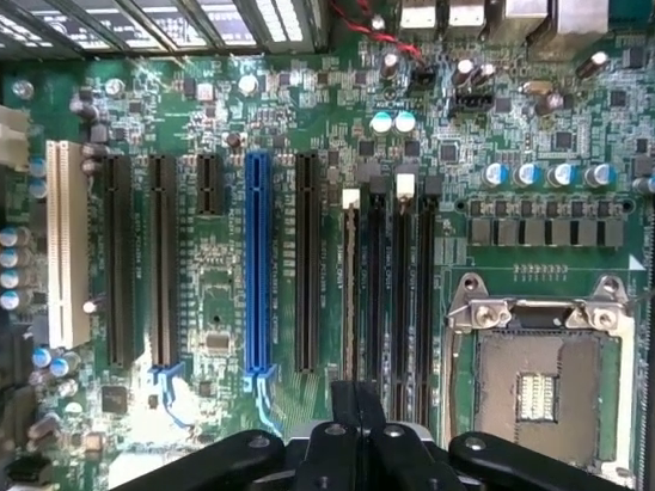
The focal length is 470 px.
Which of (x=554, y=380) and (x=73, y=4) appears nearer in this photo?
(x=73, y=4)

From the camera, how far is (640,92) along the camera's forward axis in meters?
0.19

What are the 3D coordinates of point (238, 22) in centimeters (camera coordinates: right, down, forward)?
(-3.3, -8.2, 17.3)

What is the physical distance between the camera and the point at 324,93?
0.20 m

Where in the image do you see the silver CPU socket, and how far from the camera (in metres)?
[542, 370], 0.193 metres

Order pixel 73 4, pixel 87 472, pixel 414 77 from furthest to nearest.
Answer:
pixel 87 472 → pixel 414 77 → pixel 73 4

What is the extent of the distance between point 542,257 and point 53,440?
0.746 ft

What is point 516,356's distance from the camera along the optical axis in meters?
0.19

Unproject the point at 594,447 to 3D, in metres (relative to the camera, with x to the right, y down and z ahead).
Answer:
(0.111, 0.084, 0.194)

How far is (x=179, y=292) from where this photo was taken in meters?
0.20

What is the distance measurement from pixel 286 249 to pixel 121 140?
0.282ft

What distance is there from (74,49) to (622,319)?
0.822 ft

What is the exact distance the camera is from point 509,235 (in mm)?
189

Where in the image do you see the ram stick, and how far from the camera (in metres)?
[350,294], 0.195 metres

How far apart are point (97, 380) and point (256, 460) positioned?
0.469 feet

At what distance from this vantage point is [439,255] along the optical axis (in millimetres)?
196

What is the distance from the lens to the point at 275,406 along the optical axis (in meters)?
0.20

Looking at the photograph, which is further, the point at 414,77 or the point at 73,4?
the point at 414,77

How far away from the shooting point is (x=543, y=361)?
0.634 feet
